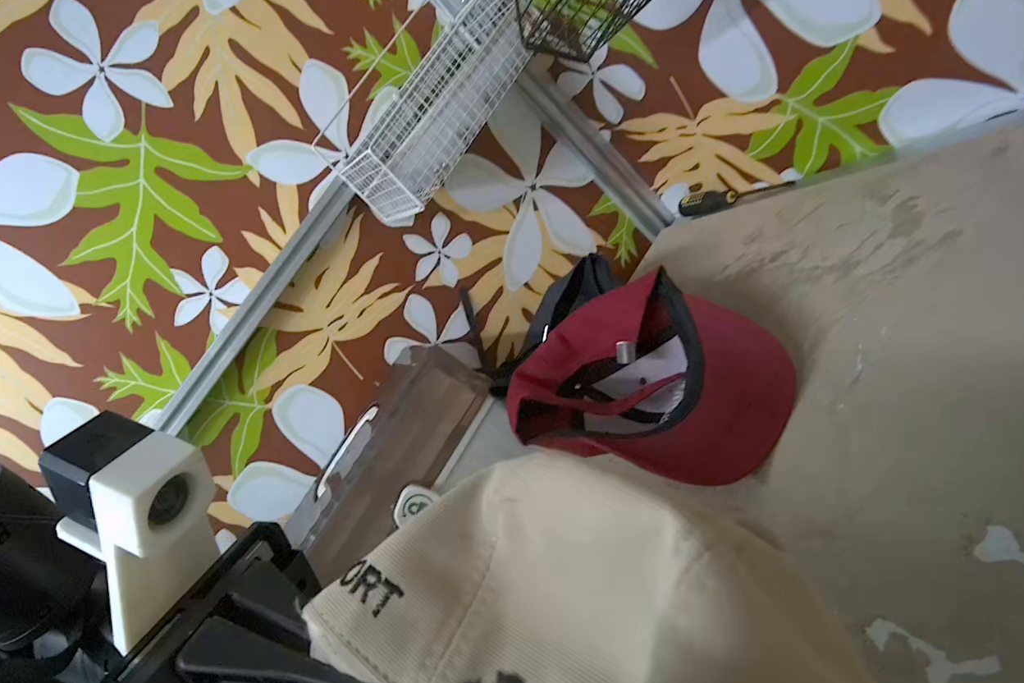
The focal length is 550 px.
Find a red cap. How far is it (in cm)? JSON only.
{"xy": [683, 404], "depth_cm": 50.2}
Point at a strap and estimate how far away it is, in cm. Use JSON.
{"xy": [11, 671], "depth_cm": 28.1}
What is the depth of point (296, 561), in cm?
28.2
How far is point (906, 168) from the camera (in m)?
0.506
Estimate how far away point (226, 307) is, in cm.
71.3
